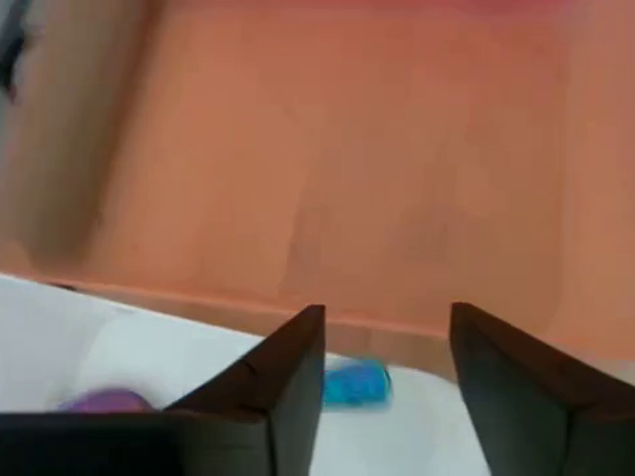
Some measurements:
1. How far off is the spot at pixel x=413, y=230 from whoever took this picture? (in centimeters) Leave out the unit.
21.2
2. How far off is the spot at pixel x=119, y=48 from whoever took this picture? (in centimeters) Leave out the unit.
23.8
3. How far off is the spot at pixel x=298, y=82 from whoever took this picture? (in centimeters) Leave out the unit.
24.2
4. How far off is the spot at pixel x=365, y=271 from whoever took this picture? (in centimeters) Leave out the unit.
21.2
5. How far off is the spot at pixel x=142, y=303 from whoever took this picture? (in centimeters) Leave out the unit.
16.2
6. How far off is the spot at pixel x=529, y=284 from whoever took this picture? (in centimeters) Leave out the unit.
19.7
